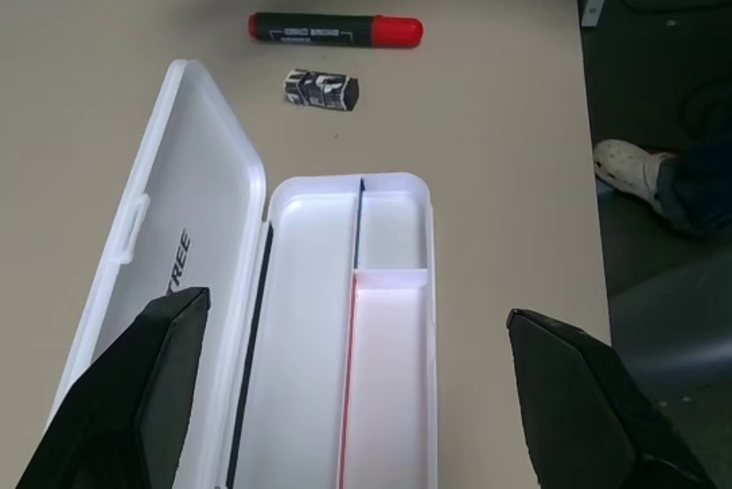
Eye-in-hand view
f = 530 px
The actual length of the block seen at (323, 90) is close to 4.8 cm.
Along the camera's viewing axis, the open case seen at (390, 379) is 23.7 cm out.
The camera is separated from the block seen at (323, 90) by 32.9 cm.
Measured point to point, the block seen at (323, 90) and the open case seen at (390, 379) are 19.1 cm apart.
